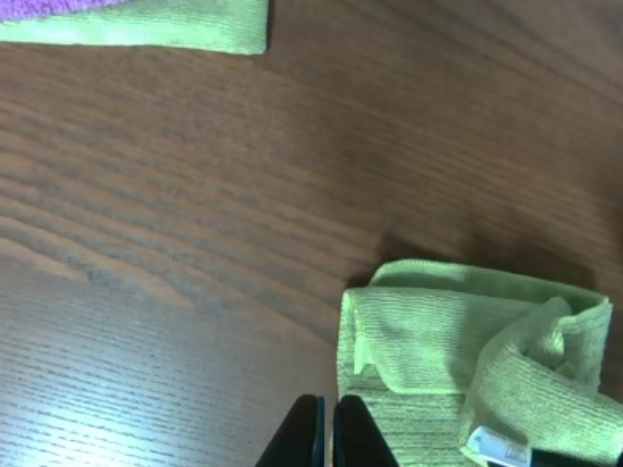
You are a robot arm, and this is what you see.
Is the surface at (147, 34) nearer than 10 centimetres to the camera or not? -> no
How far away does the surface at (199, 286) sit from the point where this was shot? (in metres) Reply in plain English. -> From where the picture was taken, the surface at (199, 286) is about 0.286 metres away.
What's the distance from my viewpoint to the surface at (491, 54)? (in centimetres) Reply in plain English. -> In camera coordinates, the surface at (491, 54) has a depth of 31.7 centimetres.
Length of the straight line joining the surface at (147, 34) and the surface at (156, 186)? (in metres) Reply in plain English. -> The vector from the surface at (147, 34) to the surface at (156, 186) has a length of 0.079 metres.
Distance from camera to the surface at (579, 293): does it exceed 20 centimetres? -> yes
